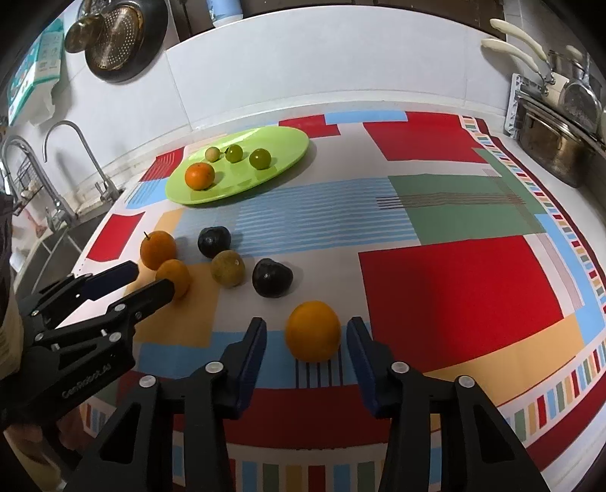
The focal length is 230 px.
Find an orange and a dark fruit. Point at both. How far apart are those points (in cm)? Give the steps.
Orange: at (312, 333), depth ≈ 11.9 cm
Dark fruit: at (272, 277), depth ≈ 15.3 cm
Gap across the image ≈ 3.8 cm
Depth gap = 15.3 − 11.9 = 3.4 cm
Distance = √(gap across the image² + depth gap²) = √(3.8² + 3.4²) = 5.1 cm
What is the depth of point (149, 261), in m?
0.184
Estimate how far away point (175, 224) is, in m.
0.250
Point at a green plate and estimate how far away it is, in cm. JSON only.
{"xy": [287, 144], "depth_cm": 31.0}
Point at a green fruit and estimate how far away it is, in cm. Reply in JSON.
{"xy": [260, 159], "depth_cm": 27.0}
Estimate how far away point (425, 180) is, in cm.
23.4
